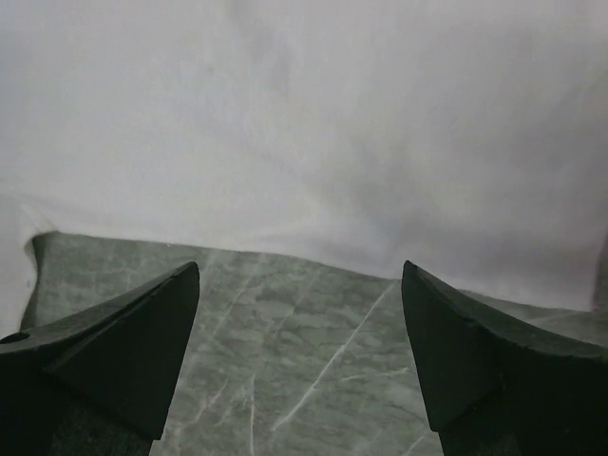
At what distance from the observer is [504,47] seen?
0.560 feet

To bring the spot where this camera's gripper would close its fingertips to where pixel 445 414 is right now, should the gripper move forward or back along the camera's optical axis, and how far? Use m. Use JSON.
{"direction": "back", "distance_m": 0.050}

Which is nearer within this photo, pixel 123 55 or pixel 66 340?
pixel 66 340

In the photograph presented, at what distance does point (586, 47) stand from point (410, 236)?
11.6 cm

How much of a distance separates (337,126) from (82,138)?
18.3cm

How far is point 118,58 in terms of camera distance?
233 millimetres

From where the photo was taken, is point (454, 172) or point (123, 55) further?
point (123, 55)

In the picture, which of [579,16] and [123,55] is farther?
[123,55]

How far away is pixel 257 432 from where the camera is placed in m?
0.284

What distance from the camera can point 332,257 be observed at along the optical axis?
22.6cm

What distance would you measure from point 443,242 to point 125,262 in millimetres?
224

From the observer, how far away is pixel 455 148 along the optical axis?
0.189 meters

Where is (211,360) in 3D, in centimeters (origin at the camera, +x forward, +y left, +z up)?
(27.8, 7.5, -10.0)

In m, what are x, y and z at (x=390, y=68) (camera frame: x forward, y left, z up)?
(0.188, -0.040, 0.079)

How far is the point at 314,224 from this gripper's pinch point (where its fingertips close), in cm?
7.7

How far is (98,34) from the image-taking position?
0.233m

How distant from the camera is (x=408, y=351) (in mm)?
227

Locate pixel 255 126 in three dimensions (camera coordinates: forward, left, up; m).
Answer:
(0.218, 0.033, 0.058)

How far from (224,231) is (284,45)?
118mm

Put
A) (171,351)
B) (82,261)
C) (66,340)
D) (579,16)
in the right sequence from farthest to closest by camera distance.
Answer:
(82,261)
(579,16)
(171,351)
(66,340)

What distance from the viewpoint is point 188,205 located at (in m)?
0.247

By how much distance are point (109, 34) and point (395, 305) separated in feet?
0.796

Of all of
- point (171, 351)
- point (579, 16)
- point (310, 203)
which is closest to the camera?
point (171, 351)

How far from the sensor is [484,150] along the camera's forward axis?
18.5cm

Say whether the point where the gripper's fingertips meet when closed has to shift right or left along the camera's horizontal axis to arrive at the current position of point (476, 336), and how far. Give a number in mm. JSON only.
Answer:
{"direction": "right", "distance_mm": 41}

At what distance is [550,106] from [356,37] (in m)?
0.098

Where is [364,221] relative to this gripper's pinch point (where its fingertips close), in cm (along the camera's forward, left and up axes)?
(6.4, -3.5, 2.1)
